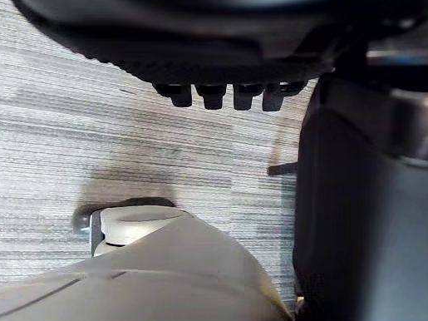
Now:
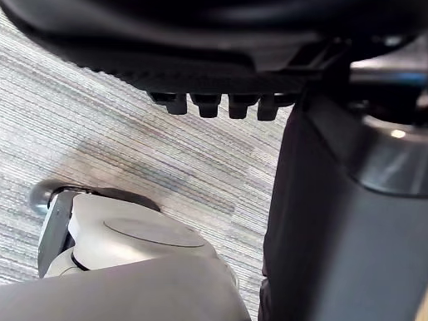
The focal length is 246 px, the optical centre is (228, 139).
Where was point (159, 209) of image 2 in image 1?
[173, 203]
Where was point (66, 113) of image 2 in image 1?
[70, 151]
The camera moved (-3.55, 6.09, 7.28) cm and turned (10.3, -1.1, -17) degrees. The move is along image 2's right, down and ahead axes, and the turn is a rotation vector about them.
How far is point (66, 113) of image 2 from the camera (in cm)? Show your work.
In image 1: (70, 151)
Lens distortion: small
Corrected for the turn = (70, 151) rotated by (-10.3, 1.1, 17) degrees = (72, 149)
Shift in y = 149 - 113 = 36 px
Pixels from centre = 149 - 139 = 10 px
Depth = (focal length * move down - pixels from centre * move ahead) / shift = (246 * 6.09 - 10 * 7.28) / 36 = (1498.14 - 72.8) / 36 = 1425.34 / 36 = 39.6 cm
